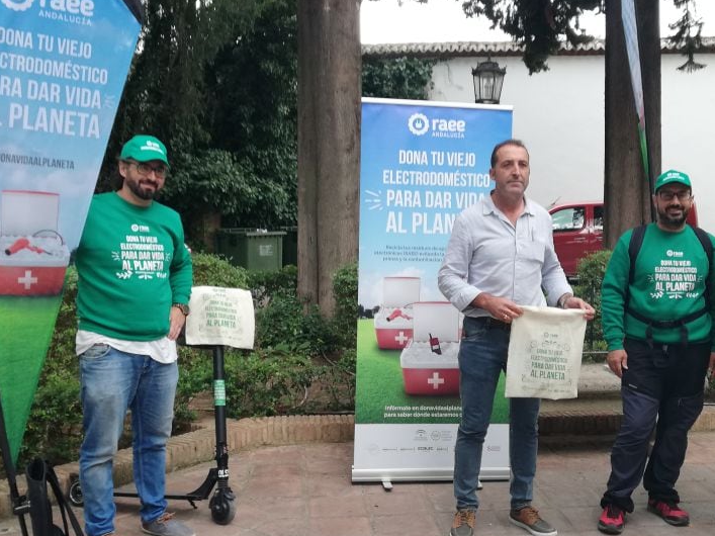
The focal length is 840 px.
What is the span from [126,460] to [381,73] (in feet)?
57.1

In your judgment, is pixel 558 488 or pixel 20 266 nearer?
pixel 20 266

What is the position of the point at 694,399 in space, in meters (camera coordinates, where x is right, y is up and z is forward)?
(1.63, -0.64, 3.94)

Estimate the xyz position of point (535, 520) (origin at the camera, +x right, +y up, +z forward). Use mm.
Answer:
(849, -1203, 3929)

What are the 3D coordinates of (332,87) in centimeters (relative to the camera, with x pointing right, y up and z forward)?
(-23, 167, 777)

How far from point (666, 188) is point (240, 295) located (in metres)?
2.15

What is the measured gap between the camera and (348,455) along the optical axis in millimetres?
5242

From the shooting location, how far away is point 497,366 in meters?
3.92

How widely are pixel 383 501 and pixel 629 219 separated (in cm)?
599

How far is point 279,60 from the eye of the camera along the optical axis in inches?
714

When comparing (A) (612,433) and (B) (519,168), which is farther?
(A) (612,433)

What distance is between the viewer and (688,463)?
5008 mm

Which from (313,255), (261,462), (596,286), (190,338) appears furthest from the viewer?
(313,255)

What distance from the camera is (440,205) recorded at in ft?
15.3

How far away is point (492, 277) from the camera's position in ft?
12.7

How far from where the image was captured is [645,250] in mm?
3890

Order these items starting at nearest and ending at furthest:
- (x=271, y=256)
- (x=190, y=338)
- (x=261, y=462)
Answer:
1. (x=190, y=338)
2. (x=261, y=462)
3. (x=271, y=256)

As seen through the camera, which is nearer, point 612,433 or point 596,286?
point 612,433

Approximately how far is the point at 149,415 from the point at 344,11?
197 inches

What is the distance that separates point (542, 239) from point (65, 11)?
90.8 inches

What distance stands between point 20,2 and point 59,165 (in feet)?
2.08

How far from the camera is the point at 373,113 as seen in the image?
4.57m

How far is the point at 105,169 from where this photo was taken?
1535 centimetres
